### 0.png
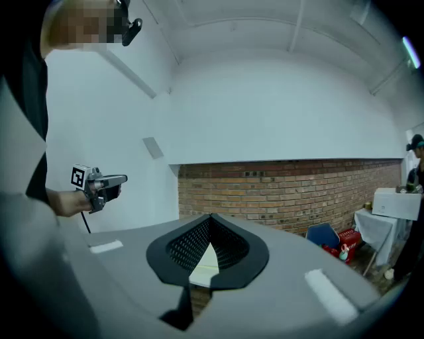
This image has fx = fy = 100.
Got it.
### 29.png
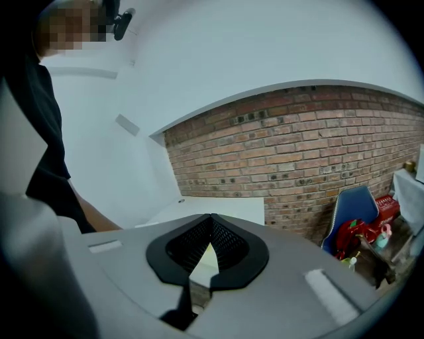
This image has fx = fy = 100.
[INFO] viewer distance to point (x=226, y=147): 27 inches
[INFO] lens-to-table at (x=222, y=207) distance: 27 inches
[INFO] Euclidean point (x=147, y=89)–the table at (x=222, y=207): 45 inches
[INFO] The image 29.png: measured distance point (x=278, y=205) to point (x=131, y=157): 48 inches
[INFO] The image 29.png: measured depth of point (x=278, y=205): 25 inches
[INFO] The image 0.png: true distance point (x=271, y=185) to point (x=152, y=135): 48 inches
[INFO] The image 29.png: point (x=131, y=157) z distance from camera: 28 inches
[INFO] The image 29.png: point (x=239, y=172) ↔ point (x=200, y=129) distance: 17 inches
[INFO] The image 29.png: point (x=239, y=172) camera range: 28 inches
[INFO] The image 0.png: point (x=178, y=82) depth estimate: 41 inches
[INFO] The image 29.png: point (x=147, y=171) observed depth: 31 inches
